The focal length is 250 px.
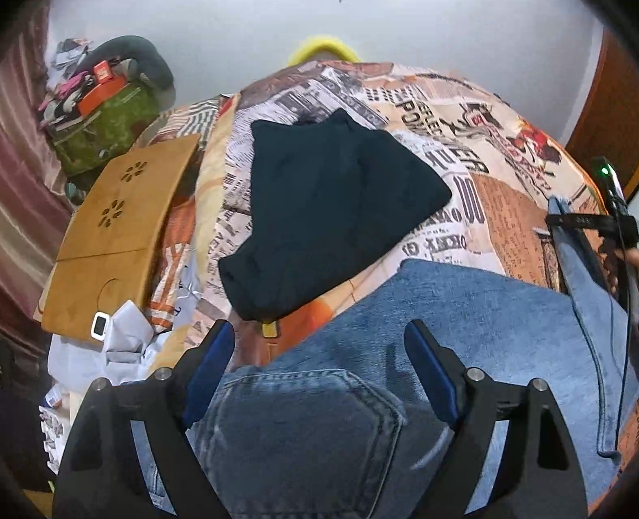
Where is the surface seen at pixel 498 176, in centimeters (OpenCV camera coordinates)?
(23.9, -11.0, 25.8)

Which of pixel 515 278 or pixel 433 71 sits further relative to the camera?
pixel 433 71

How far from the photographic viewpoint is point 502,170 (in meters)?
0.28

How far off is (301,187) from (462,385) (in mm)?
288

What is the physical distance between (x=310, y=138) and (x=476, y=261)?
302 mm

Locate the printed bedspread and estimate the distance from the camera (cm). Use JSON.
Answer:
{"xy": [502, 198], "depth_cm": 23.9}

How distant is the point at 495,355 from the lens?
134mm

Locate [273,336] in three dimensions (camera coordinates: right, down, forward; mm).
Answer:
(-48, 79, 248)

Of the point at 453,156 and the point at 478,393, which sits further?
the point at 453,156

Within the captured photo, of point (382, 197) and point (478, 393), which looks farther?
point (382, 197)

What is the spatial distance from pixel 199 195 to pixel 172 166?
180 millimetres

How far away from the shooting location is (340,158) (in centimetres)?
30.8

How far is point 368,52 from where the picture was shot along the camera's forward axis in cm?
98.4

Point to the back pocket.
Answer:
[302,434]

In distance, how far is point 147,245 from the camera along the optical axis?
345 mm

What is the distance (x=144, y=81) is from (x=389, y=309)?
1577mm

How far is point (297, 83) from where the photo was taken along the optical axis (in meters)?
0.47

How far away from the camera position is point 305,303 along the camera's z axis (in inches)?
9.49

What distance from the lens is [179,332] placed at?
0.24 meters
